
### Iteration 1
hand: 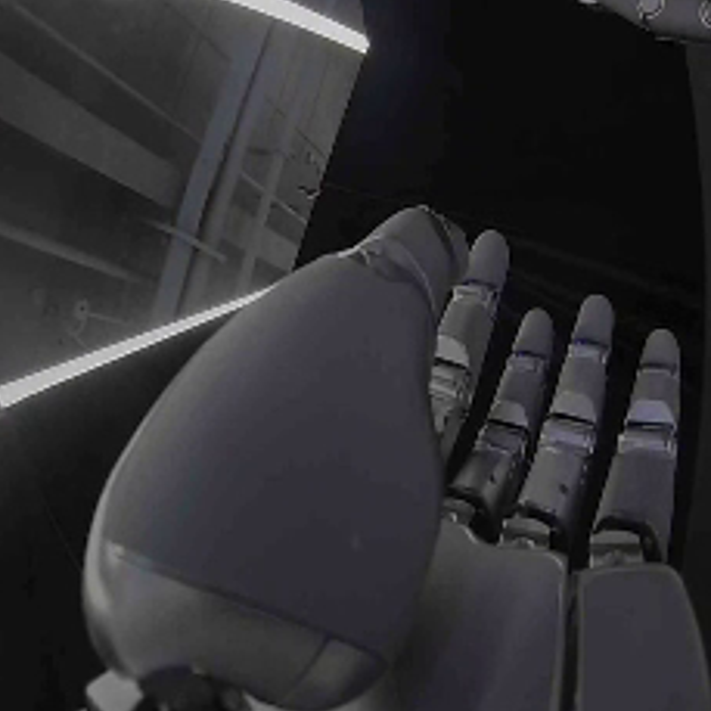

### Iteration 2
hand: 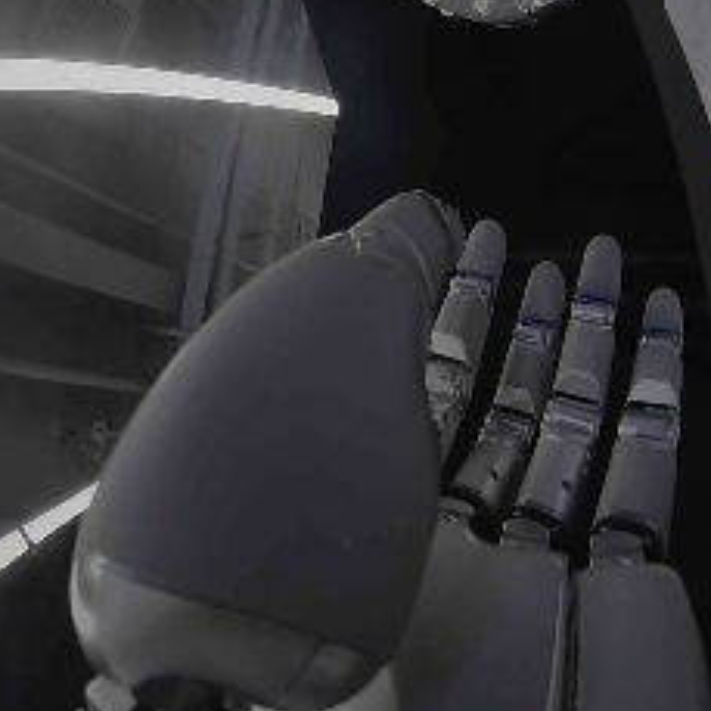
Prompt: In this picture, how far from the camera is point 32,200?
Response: Around 1.63 m

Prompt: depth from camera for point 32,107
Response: Around 1.53 m

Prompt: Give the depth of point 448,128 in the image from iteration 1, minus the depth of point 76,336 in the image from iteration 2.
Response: -0.69 m

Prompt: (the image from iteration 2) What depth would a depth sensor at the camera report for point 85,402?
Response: Around 1.99 m

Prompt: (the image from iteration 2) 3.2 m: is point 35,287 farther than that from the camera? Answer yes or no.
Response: No

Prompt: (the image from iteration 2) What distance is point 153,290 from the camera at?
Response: Around 2.20 m

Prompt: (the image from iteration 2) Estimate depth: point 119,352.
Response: Around 2.14 m

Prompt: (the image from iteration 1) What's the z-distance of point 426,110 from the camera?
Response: Around 1.27 m

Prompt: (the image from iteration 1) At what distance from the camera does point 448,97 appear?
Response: Around 1.20 m

